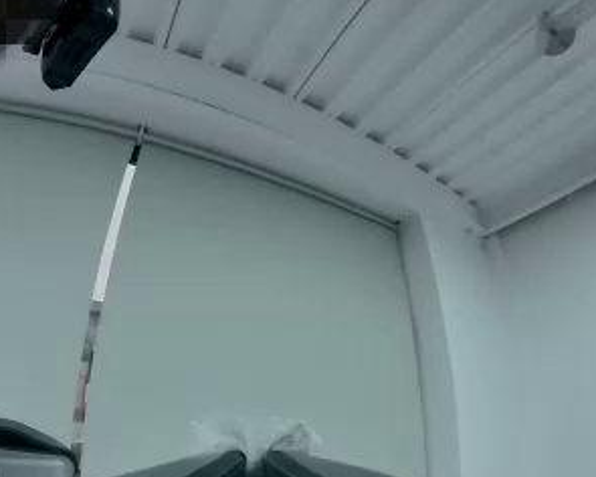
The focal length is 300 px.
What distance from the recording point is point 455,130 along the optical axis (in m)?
1.964

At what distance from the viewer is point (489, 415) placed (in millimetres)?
1644

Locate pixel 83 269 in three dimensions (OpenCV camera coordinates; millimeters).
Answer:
(-819, 92, 998)

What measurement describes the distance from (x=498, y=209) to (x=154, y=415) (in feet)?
9.754

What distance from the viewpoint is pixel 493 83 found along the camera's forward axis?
1.651m

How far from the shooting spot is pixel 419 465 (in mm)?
1395

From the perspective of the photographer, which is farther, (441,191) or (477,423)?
(441,191)

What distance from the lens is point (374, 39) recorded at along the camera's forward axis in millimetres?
1476

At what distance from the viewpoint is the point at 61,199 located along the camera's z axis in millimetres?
1080

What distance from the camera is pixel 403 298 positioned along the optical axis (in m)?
1.945

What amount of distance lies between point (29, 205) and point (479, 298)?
2.825m

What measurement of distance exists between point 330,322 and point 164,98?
4.523 ft

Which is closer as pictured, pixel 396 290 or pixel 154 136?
pixel 154 136

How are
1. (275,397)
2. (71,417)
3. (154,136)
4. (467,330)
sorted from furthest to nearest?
(467,330), (154,136), (275,397), (71,417)

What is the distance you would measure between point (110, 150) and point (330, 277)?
1304mm

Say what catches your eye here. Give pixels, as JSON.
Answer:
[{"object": "tea bag", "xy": [261, 435]}]

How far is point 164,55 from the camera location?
1404mm

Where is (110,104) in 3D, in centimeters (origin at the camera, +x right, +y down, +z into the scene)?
(-87.4, -68.9, 129.4)
